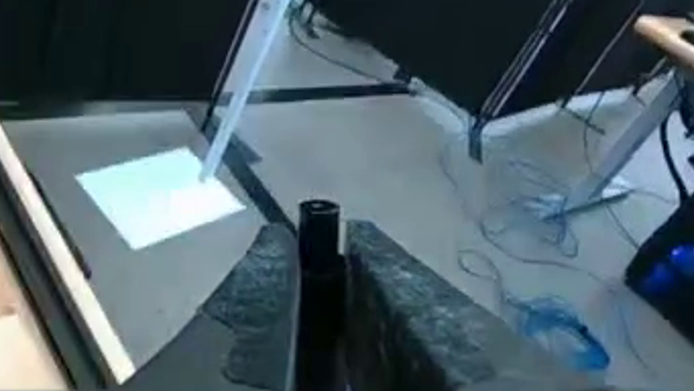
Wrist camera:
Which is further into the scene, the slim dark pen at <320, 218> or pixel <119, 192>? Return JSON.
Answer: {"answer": "pixel <119, 192>"}
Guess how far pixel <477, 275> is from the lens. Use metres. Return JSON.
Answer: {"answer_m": 1.91}
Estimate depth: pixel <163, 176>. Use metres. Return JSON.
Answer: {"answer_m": 1.65}
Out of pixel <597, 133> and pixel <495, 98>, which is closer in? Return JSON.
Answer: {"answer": "pixel <495, 98>"}
